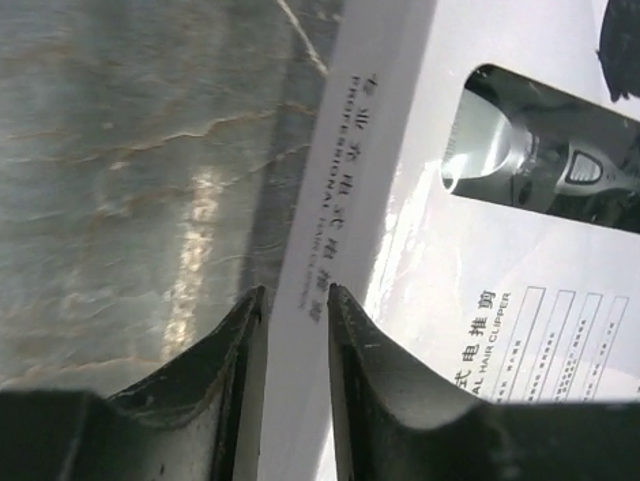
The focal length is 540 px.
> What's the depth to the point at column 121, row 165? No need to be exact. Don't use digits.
One hundred ninety millimetres.
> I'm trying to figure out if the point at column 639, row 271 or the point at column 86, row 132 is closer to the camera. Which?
The point at column 86, row 132.
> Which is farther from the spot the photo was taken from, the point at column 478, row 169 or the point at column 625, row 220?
The point at column 625, row 220.
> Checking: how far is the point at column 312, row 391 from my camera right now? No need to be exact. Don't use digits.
Two hundred millimetres.
